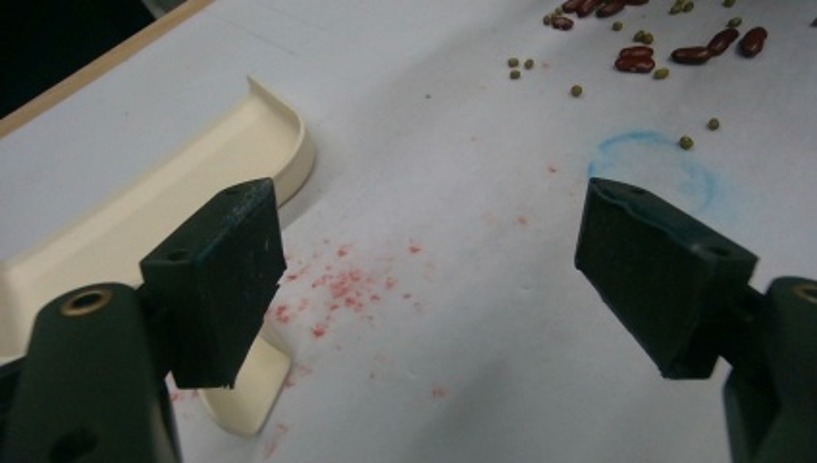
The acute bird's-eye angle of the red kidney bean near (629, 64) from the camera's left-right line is 17°.
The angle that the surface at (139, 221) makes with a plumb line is 89°.
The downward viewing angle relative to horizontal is 54°.
